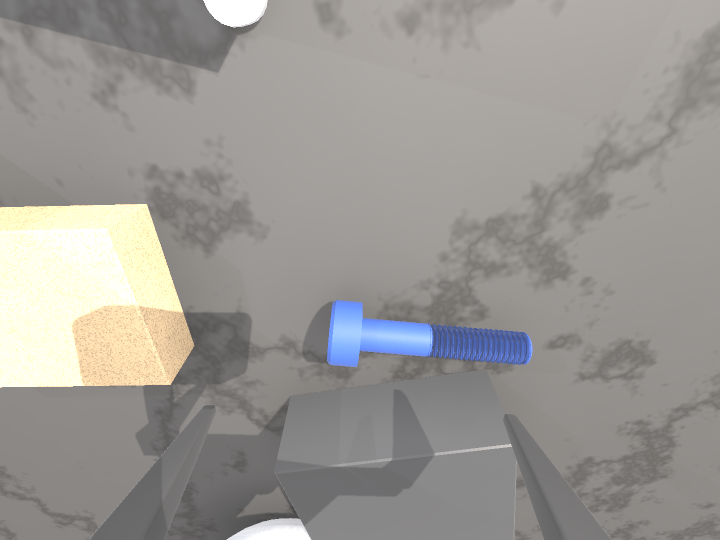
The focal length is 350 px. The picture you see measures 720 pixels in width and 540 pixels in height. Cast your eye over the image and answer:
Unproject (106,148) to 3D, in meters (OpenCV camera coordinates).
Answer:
(-0.101, -0.048, 0.139)

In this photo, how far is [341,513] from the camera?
0.18 m

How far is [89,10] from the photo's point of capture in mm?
117

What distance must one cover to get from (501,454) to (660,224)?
0.12 meters

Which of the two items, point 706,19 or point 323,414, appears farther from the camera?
point 323,414

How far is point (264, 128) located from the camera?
13.5 centimetres

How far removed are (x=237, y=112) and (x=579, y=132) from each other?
0.13 meters

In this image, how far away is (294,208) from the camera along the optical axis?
0.15 meters

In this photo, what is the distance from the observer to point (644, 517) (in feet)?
0.90

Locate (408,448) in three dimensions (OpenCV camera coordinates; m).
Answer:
(0.023, 0.084, 0.165)

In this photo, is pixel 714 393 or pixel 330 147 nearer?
pixel 330 147

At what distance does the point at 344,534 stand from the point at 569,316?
0.562ft

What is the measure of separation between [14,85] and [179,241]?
7.7cm

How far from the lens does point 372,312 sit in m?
0.18

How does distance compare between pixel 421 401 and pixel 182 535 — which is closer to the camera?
pixel 421 401

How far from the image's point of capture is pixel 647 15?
117 mm

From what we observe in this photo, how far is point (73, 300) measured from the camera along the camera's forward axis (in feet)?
0.46
